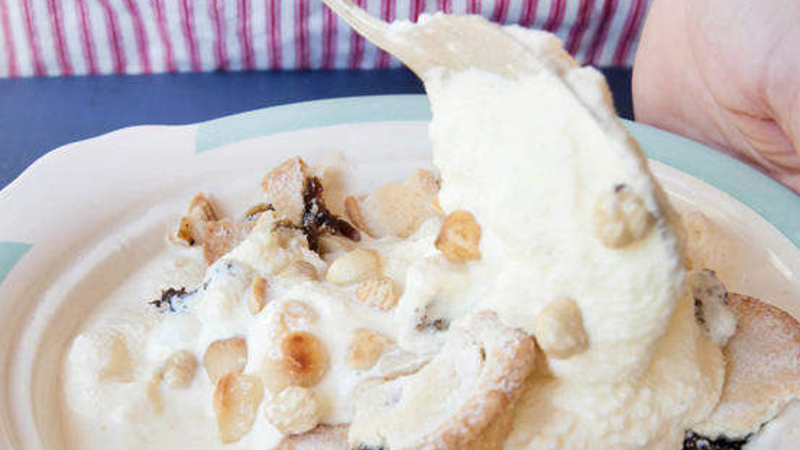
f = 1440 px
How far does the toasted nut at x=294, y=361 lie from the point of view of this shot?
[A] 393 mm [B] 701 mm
A
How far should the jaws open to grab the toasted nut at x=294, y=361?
16 mm
